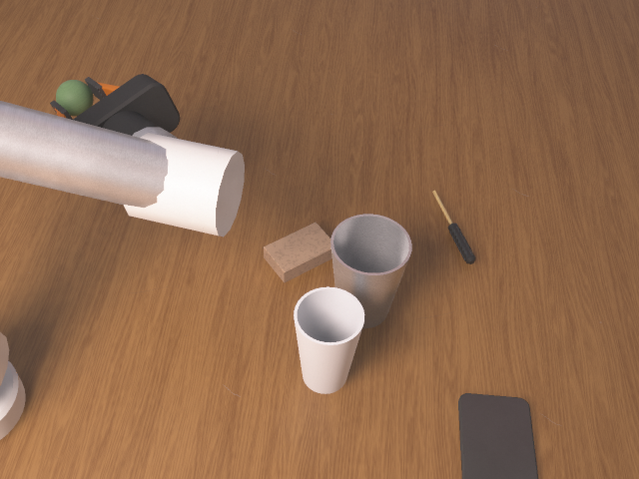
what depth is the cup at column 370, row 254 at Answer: 0.846 metres.
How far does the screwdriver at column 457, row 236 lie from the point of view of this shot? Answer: 0.928 metres.
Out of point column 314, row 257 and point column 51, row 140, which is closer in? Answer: Point column 51, row 140.
